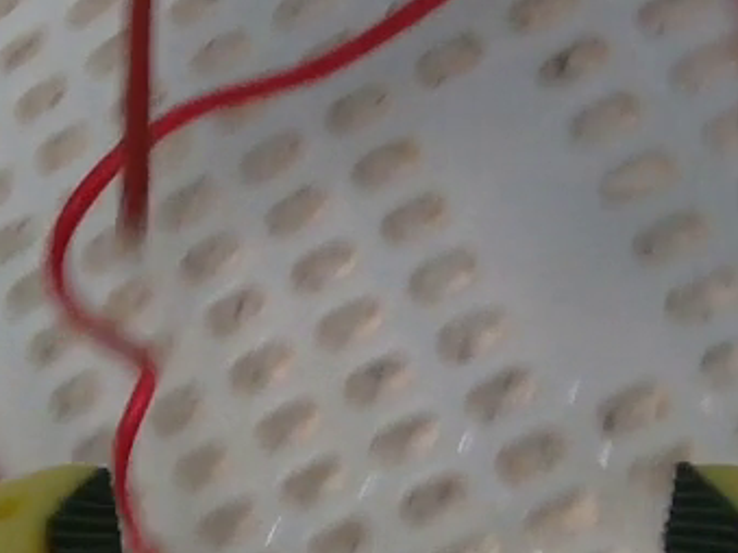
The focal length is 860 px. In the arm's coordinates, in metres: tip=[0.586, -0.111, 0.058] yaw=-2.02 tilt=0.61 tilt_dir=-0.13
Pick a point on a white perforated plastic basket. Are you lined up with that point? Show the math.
White perforated plastic basket: at (443, 286)
Going straight down, the gripper lands at: (440, 452)
Gap right in the picture ≈ 0.002 m
Gap up in the picture ≈ 0.024 m
Picture right, in the arm's axes = (cos(yaw), sin(yaw)) = (cos(-2.02), sin(-2.02)) = (-0.434, -0.901)
Picture up, in the arm's axes = (-sin(yaw), cos(yaw)) = (0.901, -0.434)
Move = gap right · picture right + gap up · picture up = 0.002 · (-0.434, -0.901) + 0.024 · (0.901, -0.434) = (0.021, -0.012) m
New position = tip + move = (0.586, -0.111) + (0.021, -0.012) = (0.607, -0.123) m
Distance to move = √(0.021² + (-0.012)²) = 0.024 m
Lined up (within 0.02 m)? 0.024 ≥ 0.02, so no
